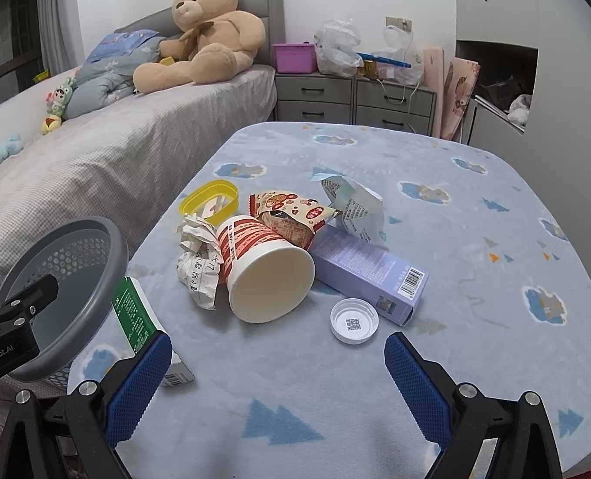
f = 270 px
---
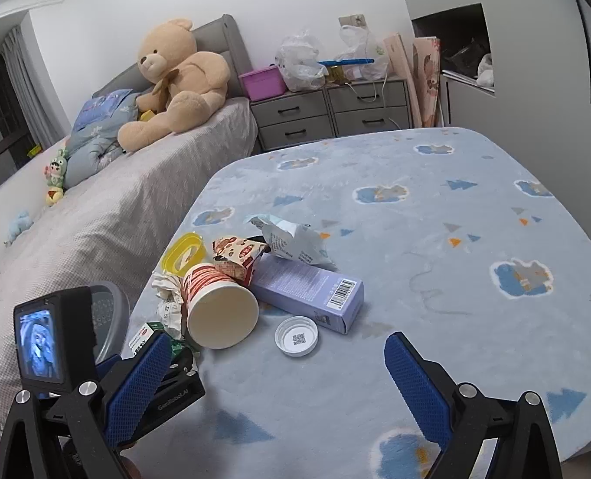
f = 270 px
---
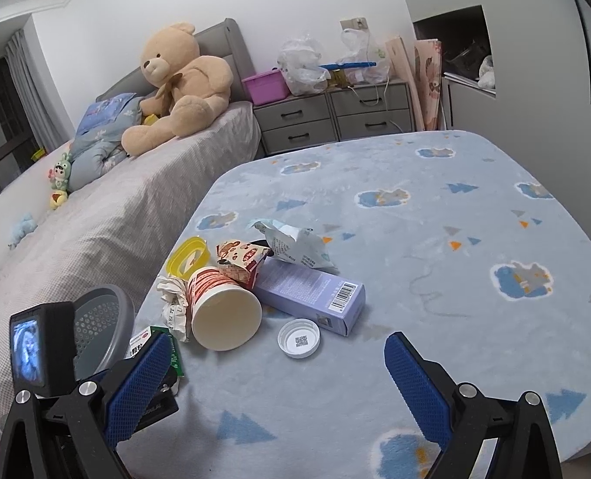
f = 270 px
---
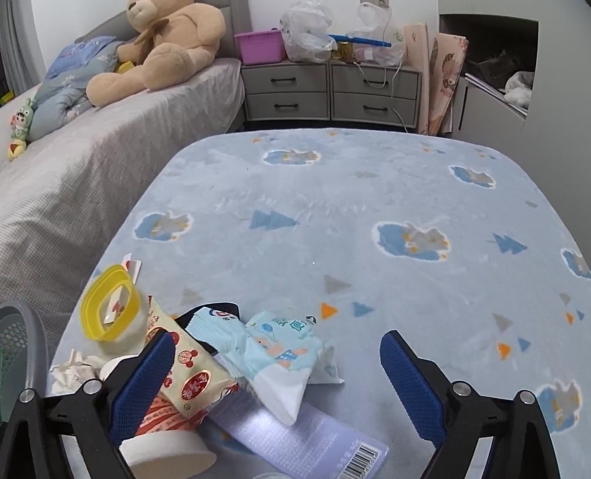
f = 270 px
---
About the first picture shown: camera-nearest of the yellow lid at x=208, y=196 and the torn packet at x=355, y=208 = the torn packet
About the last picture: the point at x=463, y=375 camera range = 160 mm
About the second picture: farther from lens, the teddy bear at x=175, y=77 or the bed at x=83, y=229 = the teddy bear
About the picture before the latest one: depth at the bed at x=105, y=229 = 556 mm
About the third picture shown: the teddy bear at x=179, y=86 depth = 1301 mm
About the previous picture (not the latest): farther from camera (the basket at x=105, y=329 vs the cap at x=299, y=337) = the basket
